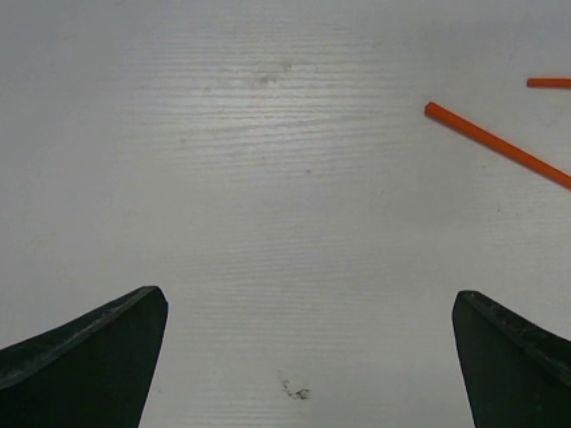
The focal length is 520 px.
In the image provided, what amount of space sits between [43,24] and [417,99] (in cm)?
22.7

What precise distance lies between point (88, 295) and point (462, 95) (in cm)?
24.8

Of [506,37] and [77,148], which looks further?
[77,148]

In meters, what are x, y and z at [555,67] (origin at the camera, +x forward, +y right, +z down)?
(0.292, 0.156, -0.085)

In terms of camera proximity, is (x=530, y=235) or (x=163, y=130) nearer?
(x=530, y=235)

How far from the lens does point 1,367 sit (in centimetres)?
8.9

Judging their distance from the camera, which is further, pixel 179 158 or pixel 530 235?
pixel 179 158

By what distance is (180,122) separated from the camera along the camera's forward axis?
0.314 meters

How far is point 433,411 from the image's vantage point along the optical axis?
0.287 meters

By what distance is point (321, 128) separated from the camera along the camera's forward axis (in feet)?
1.000

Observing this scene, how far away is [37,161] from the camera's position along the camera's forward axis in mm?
322

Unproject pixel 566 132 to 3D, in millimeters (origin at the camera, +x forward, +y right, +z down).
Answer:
(289, 162, -47)

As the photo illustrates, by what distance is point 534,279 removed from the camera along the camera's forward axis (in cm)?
28.6

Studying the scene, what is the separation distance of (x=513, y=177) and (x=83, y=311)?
0.263 meters

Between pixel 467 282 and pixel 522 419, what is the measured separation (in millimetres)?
204

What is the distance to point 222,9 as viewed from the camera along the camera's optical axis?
31.6 cm

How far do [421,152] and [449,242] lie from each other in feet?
0.179

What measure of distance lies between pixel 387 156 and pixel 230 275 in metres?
0.114

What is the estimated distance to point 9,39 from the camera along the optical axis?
0.329m

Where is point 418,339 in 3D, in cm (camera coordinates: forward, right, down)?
(29.1, 7.7, 7.2)

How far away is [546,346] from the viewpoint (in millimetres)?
94
